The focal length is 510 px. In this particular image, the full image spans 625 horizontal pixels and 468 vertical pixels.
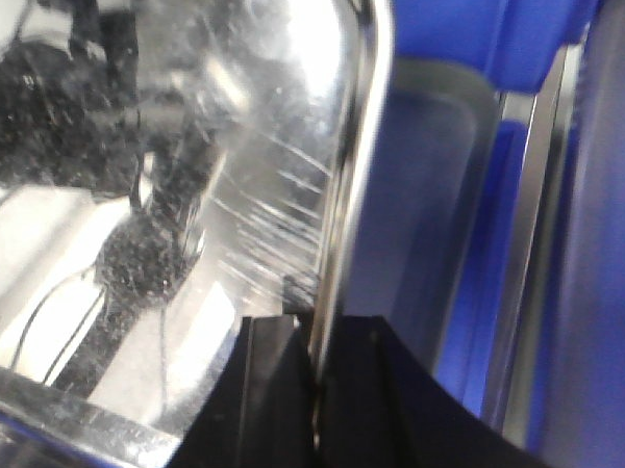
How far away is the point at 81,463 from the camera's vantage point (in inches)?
9.15

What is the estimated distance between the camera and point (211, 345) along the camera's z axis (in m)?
0.193

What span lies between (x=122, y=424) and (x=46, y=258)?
3.02 inches

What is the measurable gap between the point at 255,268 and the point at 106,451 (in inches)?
5.06

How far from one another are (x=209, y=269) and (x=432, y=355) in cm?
9.7

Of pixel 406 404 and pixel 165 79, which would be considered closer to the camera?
pixel 406 404

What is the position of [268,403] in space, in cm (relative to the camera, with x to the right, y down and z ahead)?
(-0.8, 2.9, 8.9)

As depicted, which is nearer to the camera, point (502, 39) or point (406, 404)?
point (406, 404)

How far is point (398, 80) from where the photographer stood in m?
0.261

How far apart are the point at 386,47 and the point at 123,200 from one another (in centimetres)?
10.1

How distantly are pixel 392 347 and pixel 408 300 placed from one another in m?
0.115

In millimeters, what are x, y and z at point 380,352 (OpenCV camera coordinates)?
(13, 23, 102)

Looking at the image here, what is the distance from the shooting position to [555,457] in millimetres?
135

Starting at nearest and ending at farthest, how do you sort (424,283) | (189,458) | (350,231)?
(189,458) < (350,231) < (424,283)

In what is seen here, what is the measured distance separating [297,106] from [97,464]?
0.183 metres

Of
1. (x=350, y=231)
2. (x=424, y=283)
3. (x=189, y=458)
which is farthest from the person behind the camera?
(x=424, y=283)

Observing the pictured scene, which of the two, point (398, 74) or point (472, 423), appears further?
point (398, 74)

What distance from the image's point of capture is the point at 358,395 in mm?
91

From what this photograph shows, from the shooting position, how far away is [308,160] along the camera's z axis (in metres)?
0.134

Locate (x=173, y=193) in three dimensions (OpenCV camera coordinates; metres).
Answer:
(-0.045, -0.013, 0.164)

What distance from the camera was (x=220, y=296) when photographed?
0.166 metres

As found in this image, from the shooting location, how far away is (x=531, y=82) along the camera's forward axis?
24.7cm

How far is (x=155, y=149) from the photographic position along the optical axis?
16.3 cm
